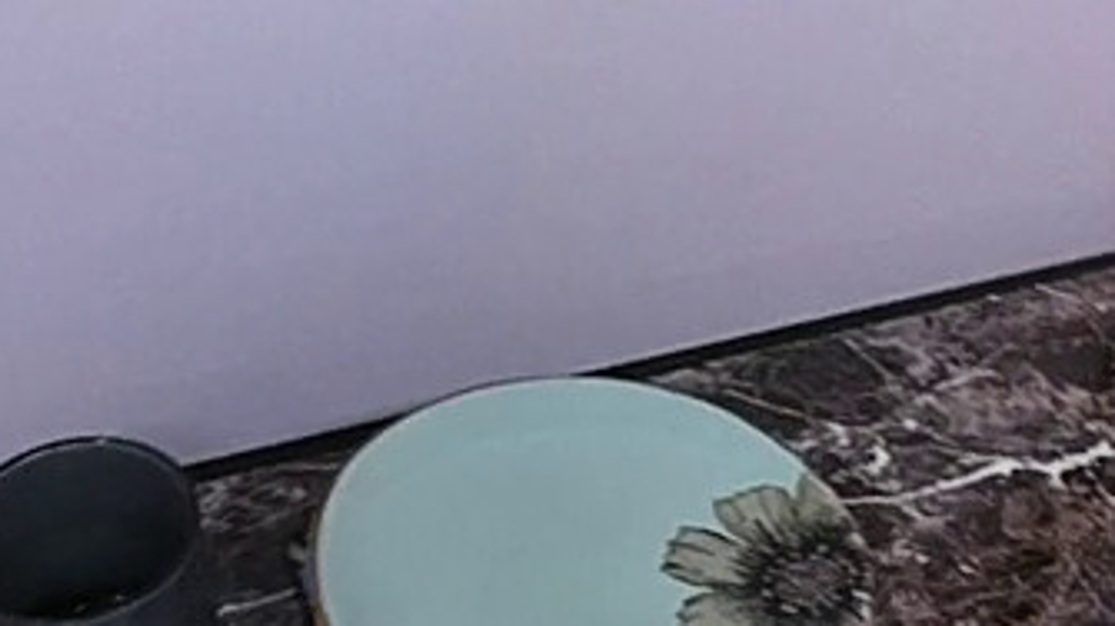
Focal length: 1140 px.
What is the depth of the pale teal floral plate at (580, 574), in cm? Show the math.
Actual size ≈ 19.2 cm
Edge pixels: (314, 581), (867, 581)
Apparent size = 867 - 314 = 553 px
Depth = focal length · actual size / apparent size = 1140 · 19.2 / 553 = 39.6 cm
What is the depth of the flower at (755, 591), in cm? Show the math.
Actual size ≈ 7.2 cm
Edge pixels: (680, 614), (868, 559)
Apparent size = √((868 - 680)² + (614 - 559)²) = 196 px
Depth = focal length · actual size / apparent size = 1140 · 7.2 / 196 = 41.9 cm
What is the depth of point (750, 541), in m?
0.423
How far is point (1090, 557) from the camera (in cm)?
50.4
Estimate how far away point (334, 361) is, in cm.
54.7
